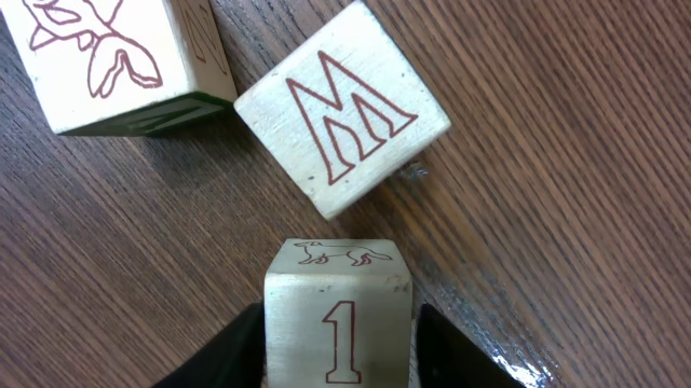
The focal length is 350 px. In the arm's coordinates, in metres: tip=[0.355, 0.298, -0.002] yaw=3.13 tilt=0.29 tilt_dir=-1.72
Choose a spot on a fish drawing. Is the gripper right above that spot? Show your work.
Fish drawing: pixel (70, 19)
Going straight down, the gripper lands at: (341, 321)
Gap right in the picture ≈ -0.050 m
Gap up in the picture ≈ 0.069 m
Picture right, in the arm's axes = (cos(yaw), sin(yaw)) = (cos(3.13), sin(3.13)) = (-1.000, 0.012)
Picture up, in the arm's axes = (-sin(yaw), cos(yaw)) = (-0.012, -1.000)
Move = gap right * picture right + gap up * picture up = -0.050 * (-1.000, 0.012) + 0.069 * (-0.012, -1.000) = (0.049, -0.070) m
New position = tip + move = (0.355, 0.298) + (0.049, -0.070) = (0.404, 0.228) m
Length of the move = sqrt(0.049^2 + (-0.070)^2) = 0.085 m
Lined up (within 0.02 m)? 0.085 >= 0.02, so no
